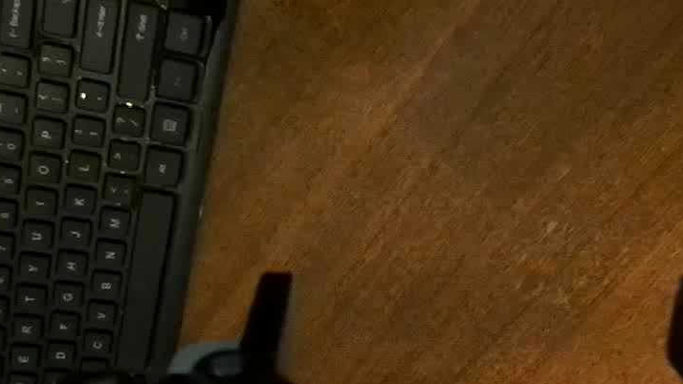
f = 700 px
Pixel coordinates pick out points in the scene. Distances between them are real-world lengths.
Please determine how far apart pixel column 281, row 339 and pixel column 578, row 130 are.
They're about 12.9 inches apart.

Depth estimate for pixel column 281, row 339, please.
Roughly 5.0 inches.

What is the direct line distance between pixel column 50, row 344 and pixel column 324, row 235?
Around 6.7 inches, point to point.

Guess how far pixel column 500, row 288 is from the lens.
17.3 inches, roughly.

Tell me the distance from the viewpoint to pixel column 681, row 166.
Depth: 16.8 inches.

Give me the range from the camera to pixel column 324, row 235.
About 16.4 inches from the camera.

